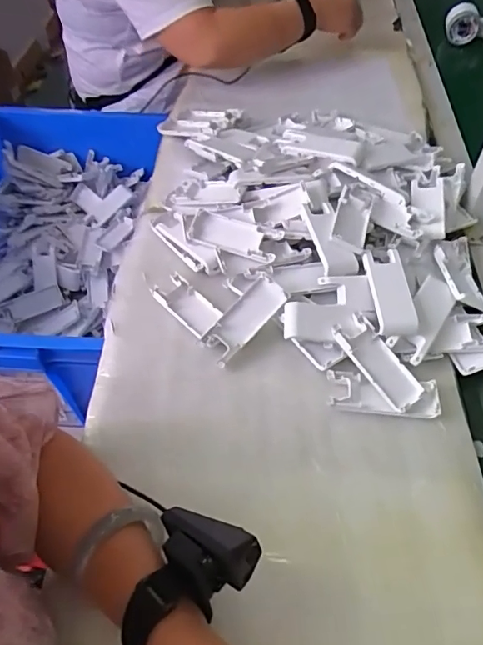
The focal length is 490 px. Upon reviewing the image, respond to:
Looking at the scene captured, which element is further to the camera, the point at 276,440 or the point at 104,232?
the point at 104,232

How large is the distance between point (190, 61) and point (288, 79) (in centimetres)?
17.3

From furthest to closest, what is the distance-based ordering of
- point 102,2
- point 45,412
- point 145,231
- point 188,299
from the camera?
1. point 102,2
2. point 145,231
3. point 188,299
4. point 45,412

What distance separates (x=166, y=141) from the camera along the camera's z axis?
0.733 m

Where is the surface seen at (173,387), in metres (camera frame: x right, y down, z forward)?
(-0.067, 0.065, 0.490)

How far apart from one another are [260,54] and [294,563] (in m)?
0.777

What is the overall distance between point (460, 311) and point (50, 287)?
0.644 m

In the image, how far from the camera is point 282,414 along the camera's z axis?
46.6 centimetres

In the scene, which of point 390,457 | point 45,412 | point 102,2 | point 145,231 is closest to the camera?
point 45,412

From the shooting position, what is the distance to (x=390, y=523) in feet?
1.323

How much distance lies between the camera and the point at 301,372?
49.3 centimetres

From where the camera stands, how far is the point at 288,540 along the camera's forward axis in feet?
1.295

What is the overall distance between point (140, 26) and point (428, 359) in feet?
2.318

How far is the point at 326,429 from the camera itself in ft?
1.501

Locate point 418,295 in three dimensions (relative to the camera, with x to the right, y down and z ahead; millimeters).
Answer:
(185, -28, 517)

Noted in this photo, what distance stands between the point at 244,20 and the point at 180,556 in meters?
0.777

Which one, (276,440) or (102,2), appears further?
(102,2)

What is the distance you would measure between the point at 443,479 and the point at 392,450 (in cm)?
4.7

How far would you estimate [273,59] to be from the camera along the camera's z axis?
85.1cm

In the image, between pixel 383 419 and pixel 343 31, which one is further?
pixel 343 31

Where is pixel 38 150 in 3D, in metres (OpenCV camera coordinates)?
(-0.377, -0.320, 0.918)

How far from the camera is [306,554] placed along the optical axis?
0.390 m

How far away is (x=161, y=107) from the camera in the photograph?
977mm
